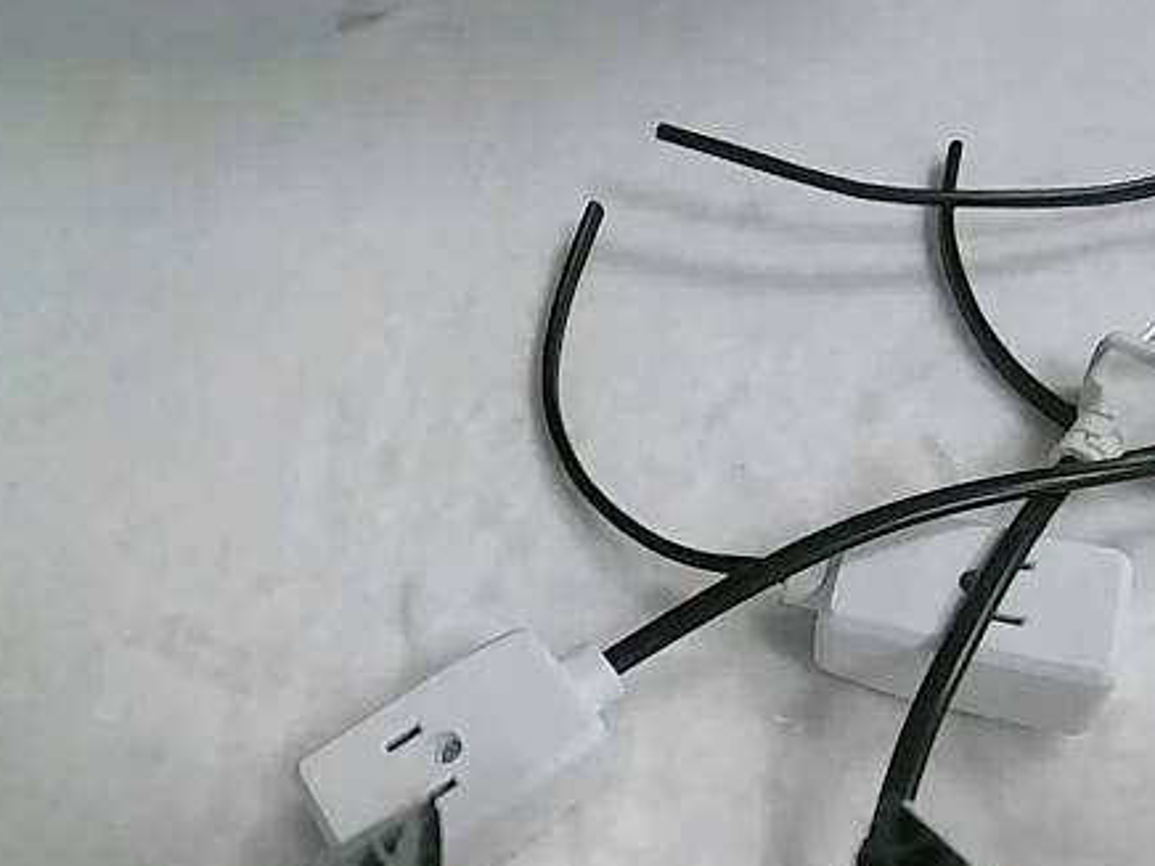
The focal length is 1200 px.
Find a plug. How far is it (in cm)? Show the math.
Pixel: (491, 742)
Endpoints: (423, 680), (527, 840)
Size in pixels = √((527 − 423)² + (840 − 680)²) = 191 px
True size ≈ 2.9 cm
Distance = focal length × true size ÷ size in pixels = 1200 × 2.9 ÷ 191 = 18.2 cm
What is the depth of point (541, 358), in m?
0.232
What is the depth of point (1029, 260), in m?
0.235
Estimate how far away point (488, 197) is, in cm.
25.4
